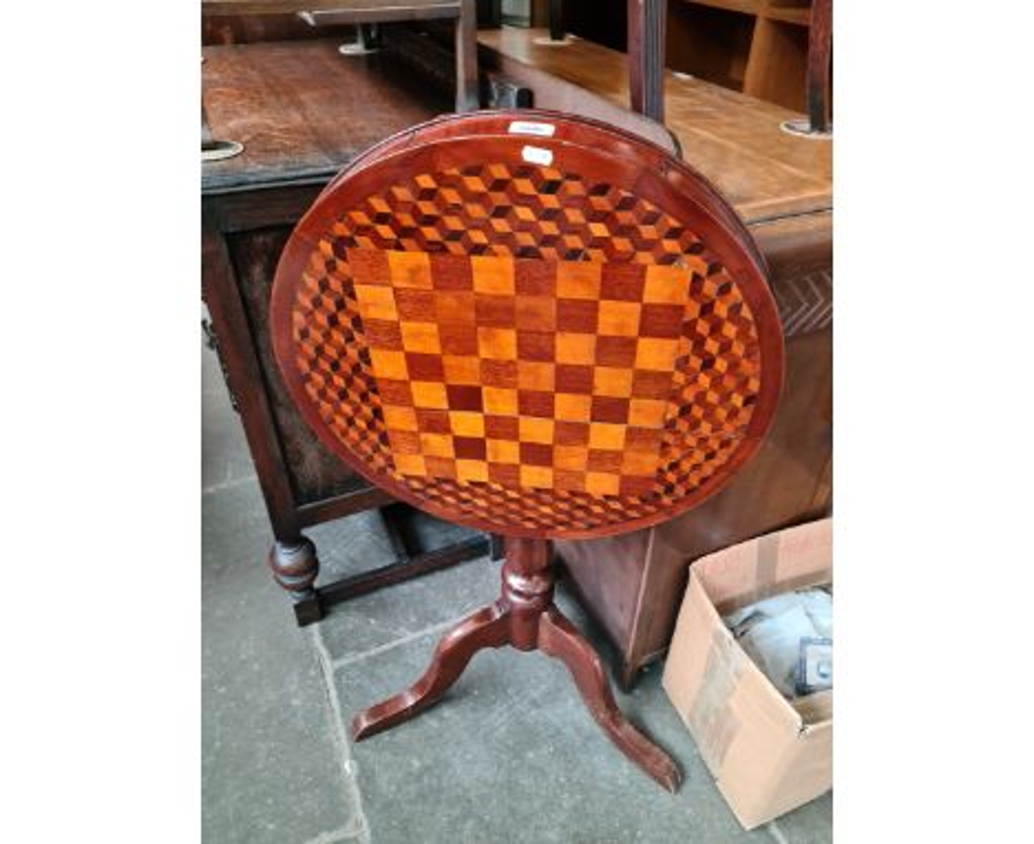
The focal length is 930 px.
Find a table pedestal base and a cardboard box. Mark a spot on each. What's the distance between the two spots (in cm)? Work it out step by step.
Table pedestal base: pixel (524, 633), depth ≈ 143.8 cm
Cardboard box: pixel (739, 692), depth ≈ 128.3 cm
Offset in the image plane ≈ 29.7 cm
Depth offset = 143.8 − 128.3 = 15.5 cm
Total distance = √(offset in the image plane² + depth offset²) = √(29.7² + 15.5²) = 33.5 cm
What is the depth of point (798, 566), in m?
1.45
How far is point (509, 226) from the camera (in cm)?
89.9
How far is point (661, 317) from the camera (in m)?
0.92
